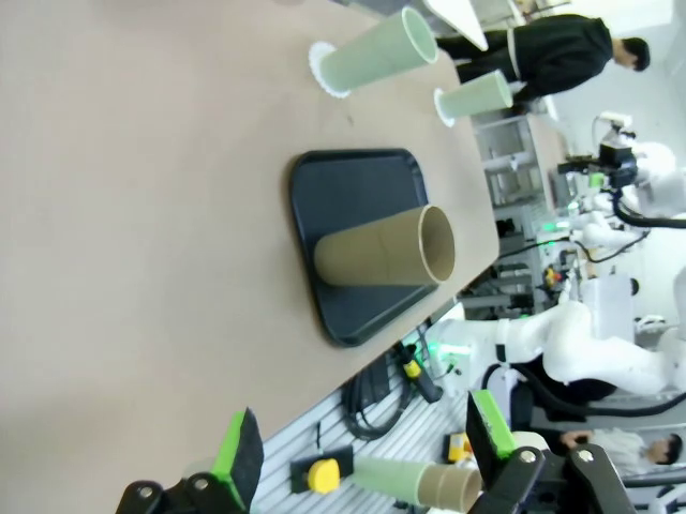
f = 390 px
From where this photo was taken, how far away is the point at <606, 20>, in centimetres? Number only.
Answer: 242.4
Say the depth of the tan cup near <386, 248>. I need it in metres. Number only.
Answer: 0.403
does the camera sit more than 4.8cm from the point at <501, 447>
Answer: yes
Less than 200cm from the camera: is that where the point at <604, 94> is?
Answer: no
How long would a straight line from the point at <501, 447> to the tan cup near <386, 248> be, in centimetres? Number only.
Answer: 31.4
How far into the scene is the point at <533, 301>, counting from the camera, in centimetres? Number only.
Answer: 221.5
